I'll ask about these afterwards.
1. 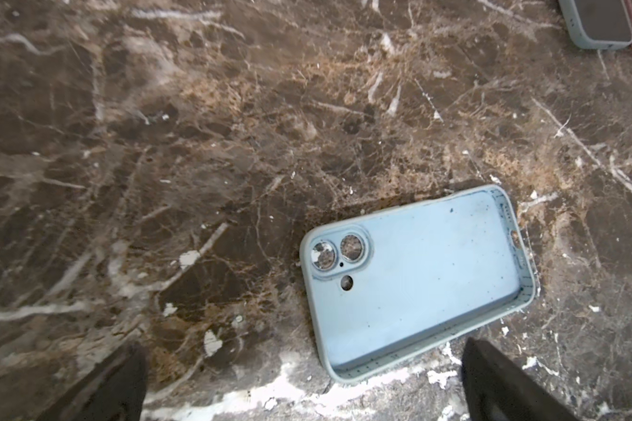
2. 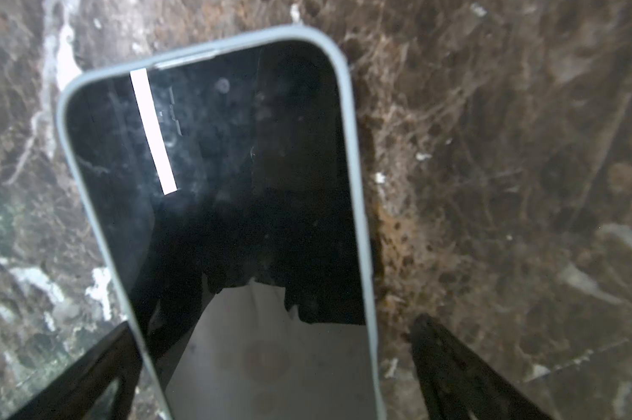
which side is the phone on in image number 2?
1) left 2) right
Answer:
1) left
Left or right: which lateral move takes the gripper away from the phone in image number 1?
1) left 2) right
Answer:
1) left
